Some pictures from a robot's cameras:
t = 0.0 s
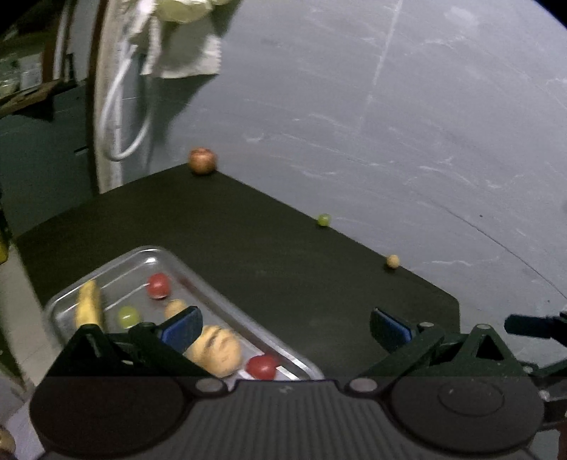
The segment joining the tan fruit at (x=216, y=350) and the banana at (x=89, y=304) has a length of 0.155 m.
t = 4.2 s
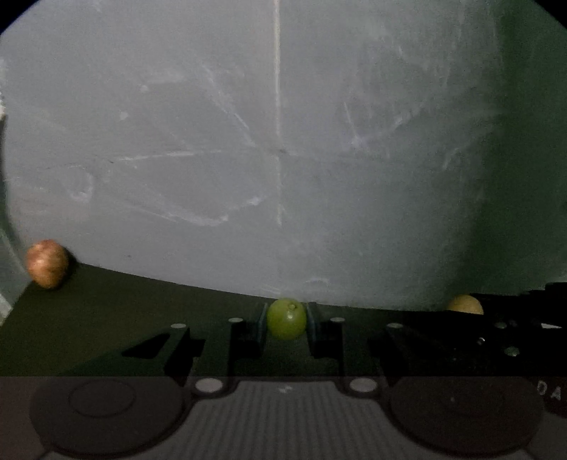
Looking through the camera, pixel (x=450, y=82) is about 0.101 m away.
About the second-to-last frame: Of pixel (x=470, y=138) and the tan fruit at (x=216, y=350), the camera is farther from pixel (x=470, y=138).
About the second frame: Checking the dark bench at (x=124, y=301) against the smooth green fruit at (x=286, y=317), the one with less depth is the smooth green fruit.
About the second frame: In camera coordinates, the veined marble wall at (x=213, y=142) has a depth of 0.147 m.
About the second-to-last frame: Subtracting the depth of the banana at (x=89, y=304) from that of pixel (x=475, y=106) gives 0.078 m.
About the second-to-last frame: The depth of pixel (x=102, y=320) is 0.245 m.
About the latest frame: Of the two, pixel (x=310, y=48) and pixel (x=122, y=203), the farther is pixel (x=122, y=203).
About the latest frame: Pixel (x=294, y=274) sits 0.209 m from the camera.
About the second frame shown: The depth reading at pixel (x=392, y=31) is 0.091 m.
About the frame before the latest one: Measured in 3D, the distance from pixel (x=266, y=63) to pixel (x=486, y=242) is 0.543 m.
